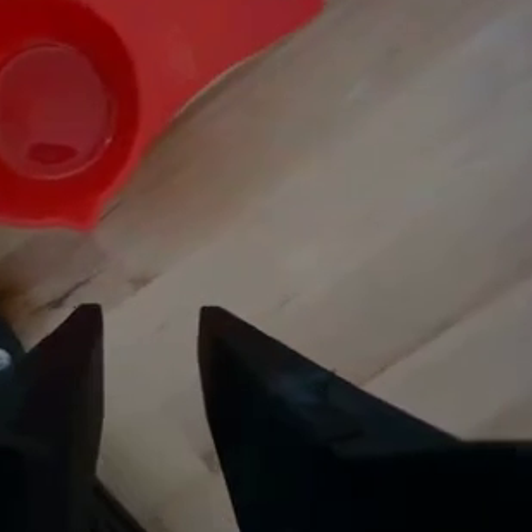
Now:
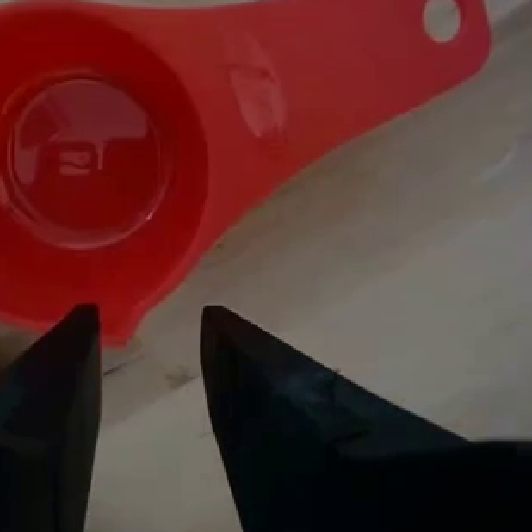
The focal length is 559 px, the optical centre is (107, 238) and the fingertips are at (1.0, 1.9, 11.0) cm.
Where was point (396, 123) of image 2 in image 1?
[271, 59]
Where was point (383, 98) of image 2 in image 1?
[254, 35]
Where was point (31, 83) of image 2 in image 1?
[6, 51]
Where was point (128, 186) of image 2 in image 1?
[79, 127]
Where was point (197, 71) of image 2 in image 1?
[124, 24]
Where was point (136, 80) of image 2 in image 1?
[82, 40]
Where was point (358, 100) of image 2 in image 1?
[238, 37]
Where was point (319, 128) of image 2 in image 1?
[213, 58]
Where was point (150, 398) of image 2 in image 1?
[117, 301]
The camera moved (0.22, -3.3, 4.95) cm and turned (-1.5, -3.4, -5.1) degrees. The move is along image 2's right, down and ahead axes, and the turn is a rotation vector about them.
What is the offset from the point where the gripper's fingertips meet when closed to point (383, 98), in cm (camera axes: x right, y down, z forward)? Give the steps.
Match in image 1: (254, 35)
Lens distortion: small
With the camera's turn undone = (254, 35) rotated by (1.5, 3.4, 5.1) degrees = (310, 30)
Parallax in x = 310 - 383 = -73 px
Pixels from centre = 310 - 107 = 203 px
Depth = (focal length · move right - pixels from centre · move ahead) / parallax = (559 · 0.22 - 203 · 4.95) / (-73) = (122.98 - 1004.85) / (-73) = -881.87 / (-73) = 12.1 cm
Right of the camera = (x - centre x) · depth / focal length = (383 - 107) · 12.1 / 559 = 6.0 cm
Down from the camera = (y - centre y) · depth / focal length = (98 - 238) · 12.1 / 559 = -3.0 cm
From the fingertips = (right, down, depth) - fingertips = (6.0, -3.0, 12.1) - (1.0, 1.9, 11.0) = (5.0, -4.9, 1.1) cm
Between the fingers? no
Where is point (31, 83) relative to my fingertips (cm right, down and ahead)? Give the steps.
Match in image 1: (6, 51)
Lens distortion: small
With the camera's turn undone = (6, 51) rotated by (1.5, 3.4, 5.1) degrees = (57, 29)
Parallax in y = 29 - 83 = -54 px
Pixels from centre = 29 - 238 = -209 px
Depth = (focal length · move down - pixels from centre · move ahead) / parallax = (559 · (-3.3) - (-209) · 4.95) / (-54) = (-1844.7 - (-1034.55)) / (-54) = -810.15 / (-54) = 15.0 cm
Right of the camera = (x - centre x) · depth / focal length = (31 - 107) · 15.0 / 559 = -2.0 cm
Down from the camera = (y - centre y) · depth / focal length = (83 - 238) · 15.0 / 559 = -4.2 cm
From the fingertips = (right, down, depth) - fingertips = (-2.0, -4.2, 15.0) - (1.0, 1.9, 11.0) = (-3.0, -6.1, 4.0) cm
Between the fingers? no
